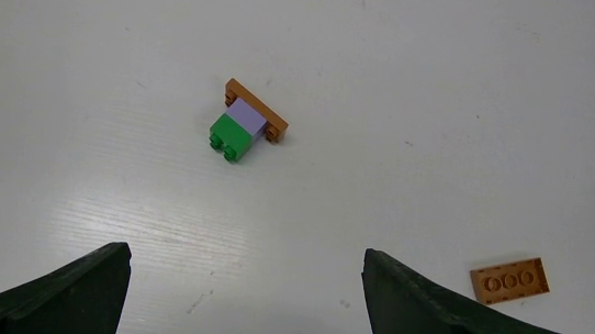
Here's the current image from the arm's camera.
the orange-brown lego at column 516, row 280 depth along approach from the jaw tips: 11.2 cm
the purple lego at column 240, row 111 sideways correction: 1.3 cm to the left
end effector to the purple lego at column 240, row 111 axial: 20.9 cm
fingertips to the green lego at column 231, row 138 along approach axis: 18.8 cm
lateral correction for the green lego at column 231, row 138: 2.0 cm to the left
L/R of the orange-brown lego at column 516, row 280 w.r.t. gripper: Right
